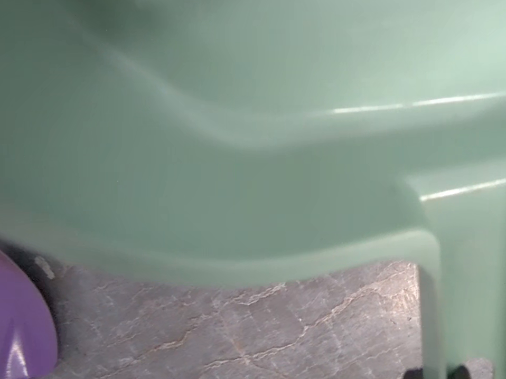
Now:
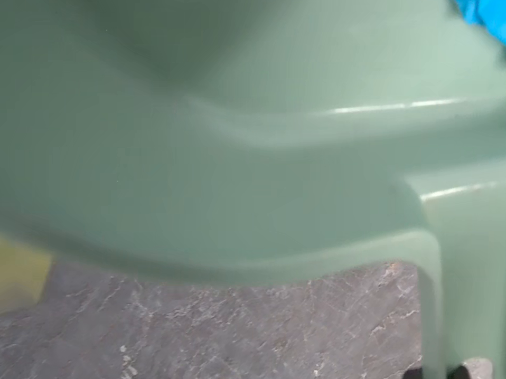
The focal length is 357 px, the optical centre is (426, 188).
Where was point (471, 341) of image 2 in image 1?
moved
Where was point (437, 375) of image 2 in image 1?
on the gripper
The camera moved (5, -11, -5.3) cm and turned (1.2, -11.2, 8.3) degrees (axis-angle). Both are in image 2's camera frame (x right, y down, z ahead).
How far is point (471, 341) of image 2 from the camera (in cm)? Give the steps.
In image 1: it moved, so can't triangulate
Depth by eye ≈ 8.2 cm
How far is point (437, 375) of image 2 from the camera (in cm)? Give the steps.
In image 1: it moves with the camera, so can't triangulate
Depth by eye ≈ 7.4 cm
